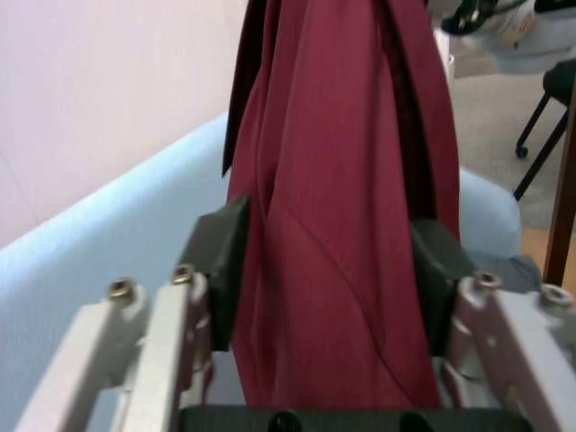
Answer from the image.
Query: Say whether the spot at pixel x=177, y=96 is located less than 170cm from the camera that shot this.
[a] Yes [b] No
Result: [a] Yes
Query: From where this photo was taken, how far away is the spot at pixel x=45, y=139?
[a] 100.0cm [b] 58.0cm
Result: [b] 58.0cm
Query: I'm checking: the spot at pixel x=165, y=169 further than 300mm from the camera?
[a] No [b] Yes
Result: [b] Yes
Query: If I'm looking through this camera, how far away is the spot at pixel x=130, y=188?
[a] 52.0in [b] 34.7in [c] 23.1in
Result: [c] 23.1in
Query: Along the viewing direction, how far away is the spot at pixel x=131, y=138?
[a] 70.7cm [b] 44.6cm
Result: [a] 70.7cm
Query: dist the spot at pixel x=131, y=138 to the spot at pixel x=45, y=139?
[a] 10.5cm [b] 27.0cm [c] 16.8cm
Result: [c] 16.8cm
